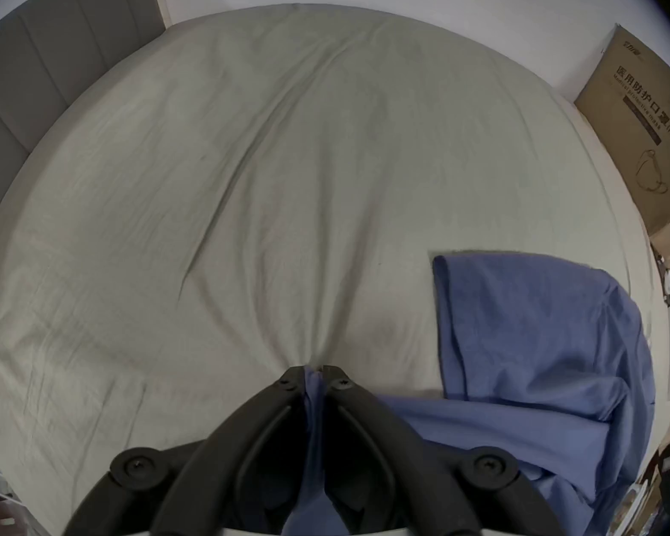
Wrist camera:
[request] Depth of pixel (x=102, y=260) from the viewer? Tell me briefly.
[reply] The z-distance from the camera to pixel (x=102, y=260) is 4.6 inches.
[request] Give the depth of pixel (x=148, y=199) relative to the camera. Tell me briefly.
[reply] The distance from the camera to pixel (x=148, y=199) is 5.4 inches.
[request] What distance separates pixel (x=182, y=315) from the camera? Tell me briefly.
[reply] The camera sees pixel (x=182, y=315) at a depth of 4.5 inches.
